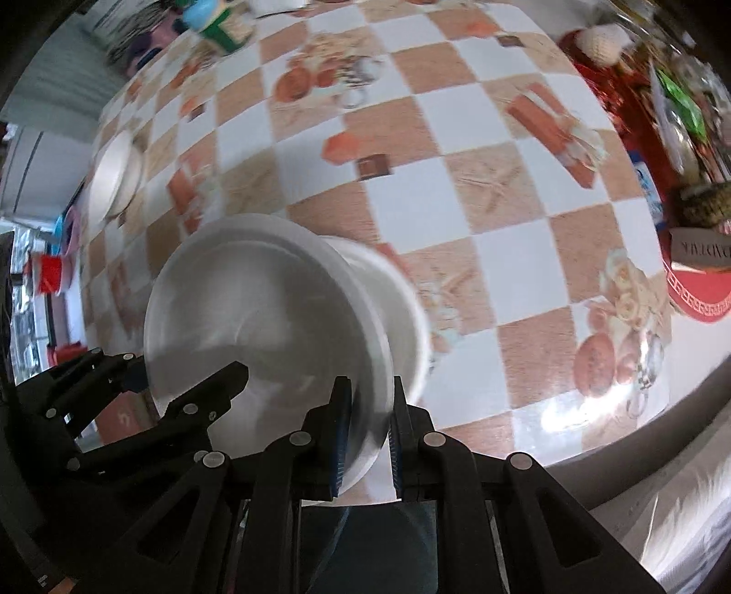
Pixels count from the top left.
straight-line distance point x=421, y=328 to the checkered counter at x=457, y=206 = 8.8 centimetres
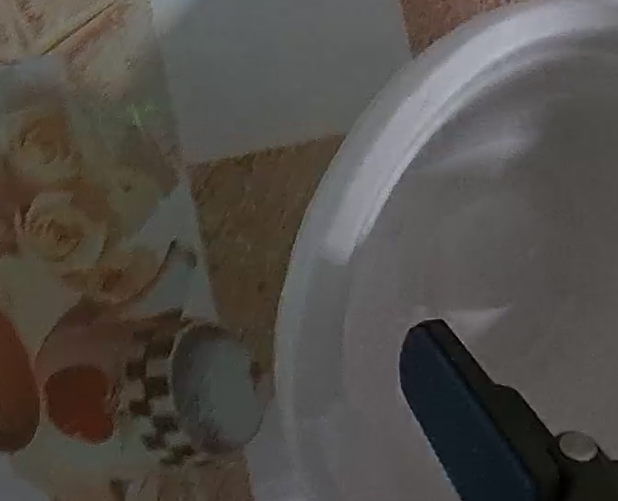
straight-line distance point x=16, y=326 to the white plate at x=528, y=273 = 13.8 centimetres
